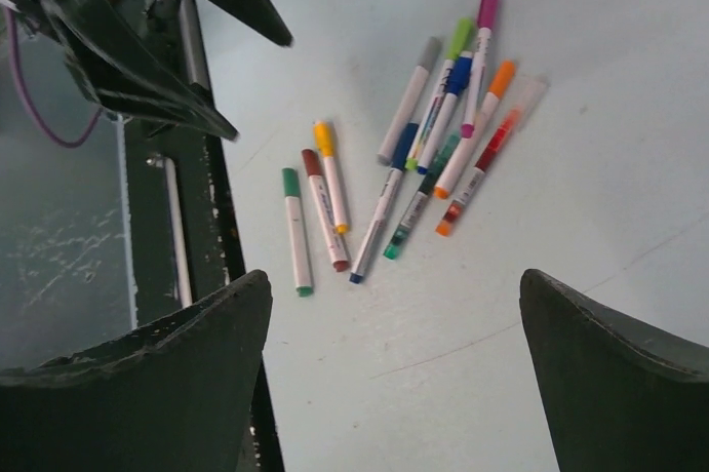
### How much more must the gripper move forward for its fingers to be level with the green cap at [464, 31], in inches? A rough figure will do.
The green cap at [464, 31]: 11 in.

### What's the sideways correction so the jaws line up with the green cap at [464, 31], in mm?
Roughly 58 mm right for the green cap at [464, 31].

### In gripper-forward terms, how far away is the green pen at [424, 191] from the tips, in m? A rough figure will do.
Something like 0.17 m.

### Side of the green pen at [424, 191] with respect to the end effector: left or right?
The answer is right.

